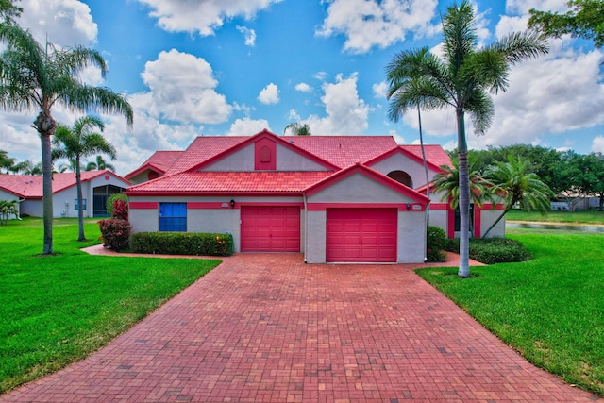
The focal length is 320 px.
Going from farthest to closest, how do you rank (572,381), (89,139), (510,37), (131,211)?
(89,139) > (131,211) > (510,37) > (572,381)

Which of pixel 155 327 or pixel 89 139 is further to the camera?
pixel 89 139

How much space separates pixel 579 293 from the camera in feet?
27.1

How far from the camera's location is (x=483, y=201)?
17.2m

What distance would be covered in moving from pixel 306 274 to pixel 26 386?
7938 mm

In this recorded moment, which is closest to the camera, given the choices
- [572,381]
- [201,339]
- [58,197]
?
[572,381]

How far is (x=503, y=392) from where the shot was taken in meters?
4.52

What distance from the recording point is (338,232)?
1349 centimetres

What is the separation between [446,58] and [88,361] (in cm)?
1236

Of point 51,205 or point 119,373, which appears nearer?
point 119,373

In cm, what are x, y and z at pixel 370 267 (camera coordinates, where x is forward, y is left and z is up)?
(1255, -270, -261)

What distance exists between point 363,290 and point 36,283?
9605 millimetres

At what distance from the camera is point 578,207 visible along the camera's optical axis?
5547 centimetres

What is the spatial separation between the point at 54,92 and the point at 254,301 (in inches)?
492

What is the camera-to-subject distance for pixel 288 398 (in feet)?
14.4

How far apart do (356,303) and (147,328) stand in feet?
16.1

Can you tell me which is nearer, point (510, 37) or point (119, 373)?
point (119, 373)

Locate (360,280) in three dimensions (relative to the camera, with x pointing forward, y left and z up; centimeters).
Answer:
(1054, -192, -263)

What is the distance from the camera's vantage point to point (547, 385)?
15.3 ft

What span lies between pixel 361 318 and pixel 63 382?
216 inches

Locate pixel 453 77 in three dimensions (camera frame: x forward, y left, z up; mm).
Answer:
(10422, -4965, 4052)

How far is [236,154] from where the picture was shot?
17281 millimetres

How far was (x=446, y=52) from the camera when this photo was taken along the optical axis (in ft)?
34.5
